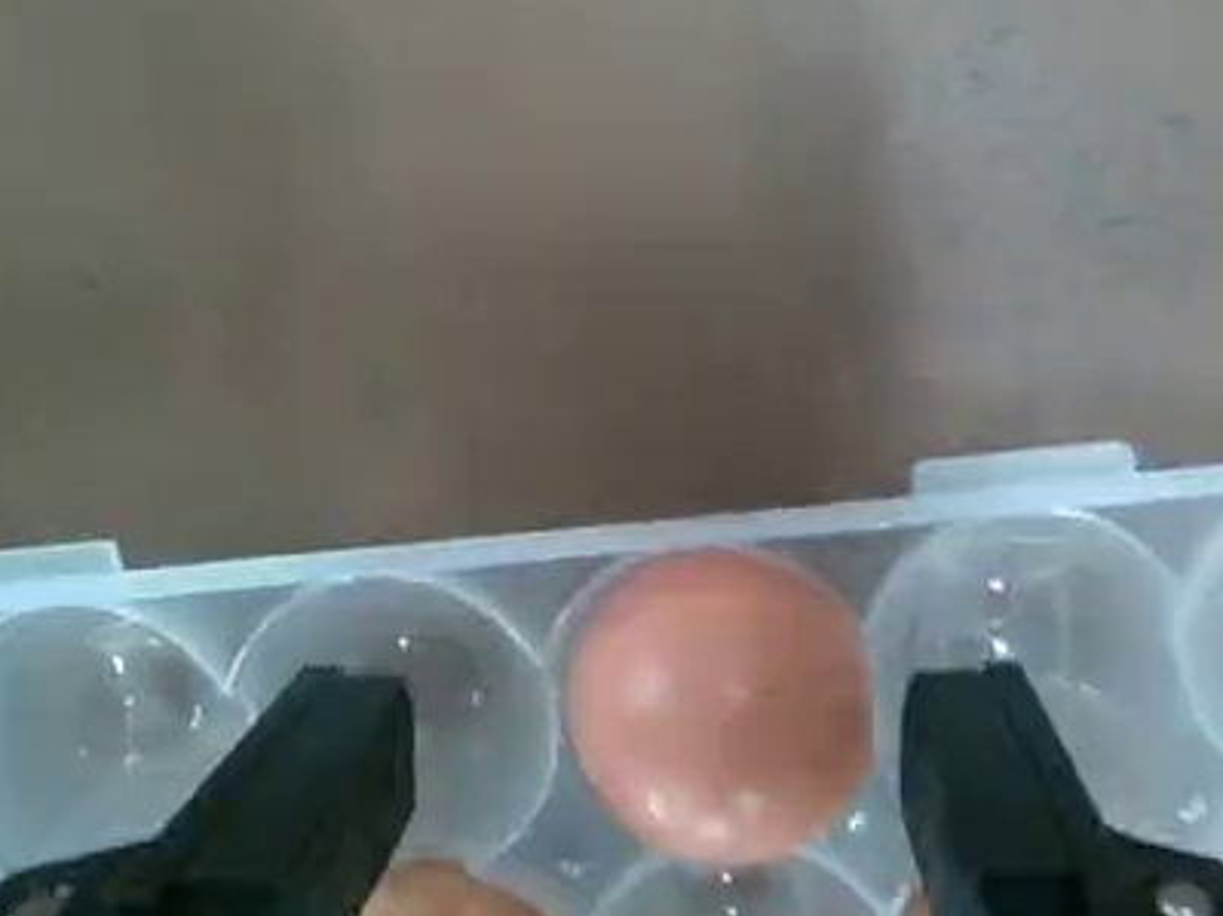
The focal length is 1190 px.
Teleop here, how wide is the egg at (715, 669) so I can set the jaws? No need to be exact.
42 mm

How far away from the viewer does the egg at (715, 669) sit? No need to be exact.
154 mm

